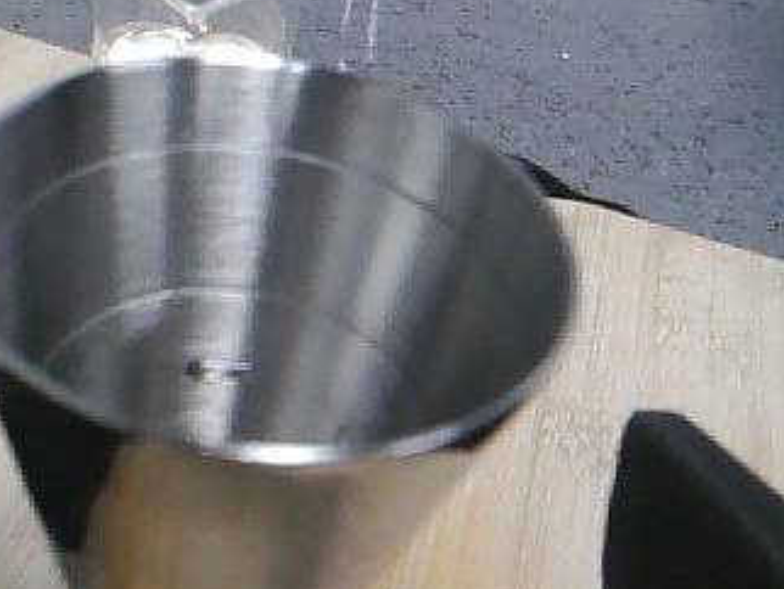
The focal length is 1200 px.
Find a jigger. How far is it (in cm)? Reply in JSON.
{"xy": [259, 298], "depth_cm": 11.9}
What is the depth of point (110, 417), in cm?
7.1
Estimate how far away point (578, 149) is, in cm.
37.1
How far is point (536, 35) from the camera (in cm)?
43.7
